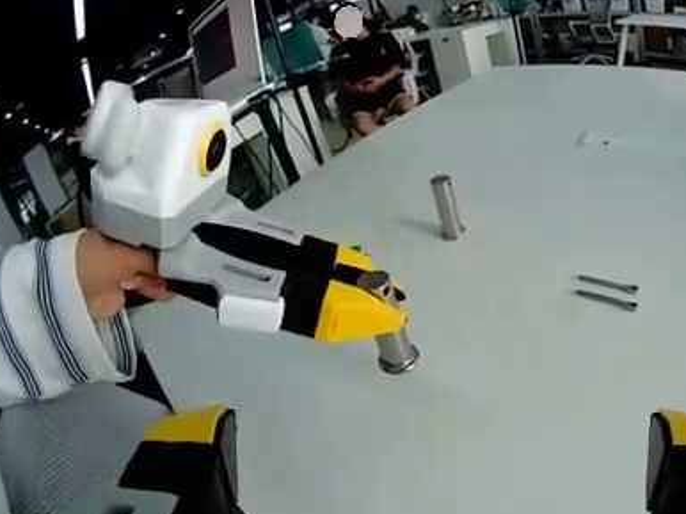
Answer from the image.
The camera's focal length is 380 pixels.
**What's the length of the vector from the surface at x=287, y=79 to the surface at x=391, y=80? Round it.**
That's roughly 72 cm.

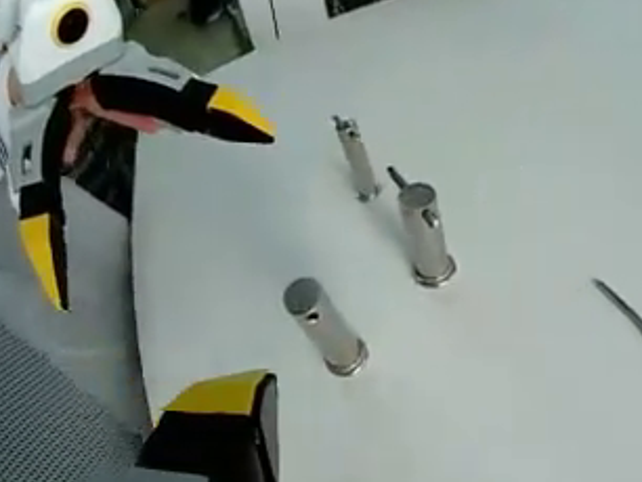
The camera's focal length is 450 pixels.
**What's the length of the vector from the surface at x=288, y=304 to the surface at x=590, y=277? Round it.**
That's roughly 17 cm.

